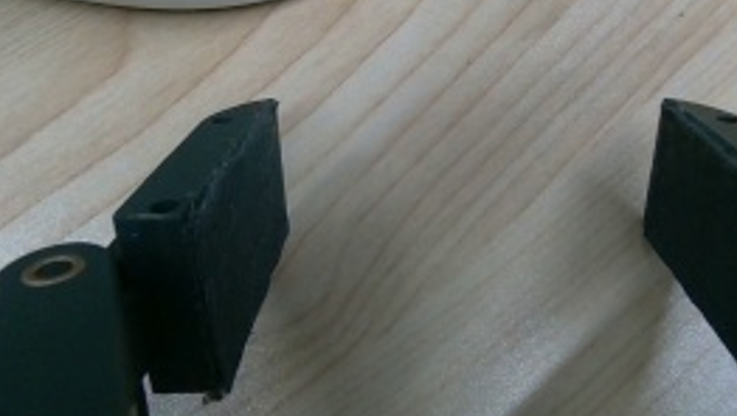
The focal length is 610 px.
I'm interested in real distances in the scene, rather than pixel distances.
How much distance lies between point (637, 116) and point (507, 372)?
5.4cm

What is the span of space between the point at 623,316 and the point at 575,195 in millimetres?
22

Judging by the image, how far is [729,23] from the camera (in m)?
0.117

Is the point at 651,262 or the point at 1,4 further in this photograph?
the point at 1,4

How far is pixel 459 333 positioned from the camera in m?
0.099

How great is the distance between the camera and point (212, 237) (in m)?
0.074

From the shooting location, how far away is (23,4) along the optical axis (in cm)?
13.1

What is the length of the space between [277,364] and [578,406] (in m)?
0.047

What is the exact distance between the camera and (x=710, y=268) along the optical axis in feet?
0.250

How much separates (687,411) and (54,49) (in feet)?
0.436

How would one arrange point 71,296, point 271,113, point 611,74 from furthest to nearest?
point 611,74 → point 271,113 → point 71,296

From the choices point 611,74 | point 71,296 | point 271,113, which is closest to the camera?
point 71,296

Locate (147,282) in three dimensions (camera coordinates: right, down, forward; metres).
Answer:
(-0.024, 0.008, 0.072)

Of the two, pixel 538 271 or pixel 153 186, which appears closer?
pixel 153 186

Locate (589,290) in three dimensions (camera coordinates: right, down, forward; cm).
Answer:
(3.7, 1.4, 10.0)

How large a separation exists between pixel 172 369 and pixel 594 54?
93 millimetres

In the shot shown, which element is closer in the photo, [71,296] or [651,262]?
[71,296]

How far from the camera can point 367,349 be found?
3.92 inches

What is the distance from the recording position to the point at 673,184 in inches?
3.33

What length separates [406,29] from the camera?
0.400 feet

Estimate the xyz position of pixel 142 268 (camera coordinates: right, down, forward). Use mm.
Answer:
(-25, 7, 71)

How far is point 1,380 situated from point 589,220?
3.37 inches

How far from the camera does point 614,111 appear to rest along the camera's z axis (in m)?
0.112
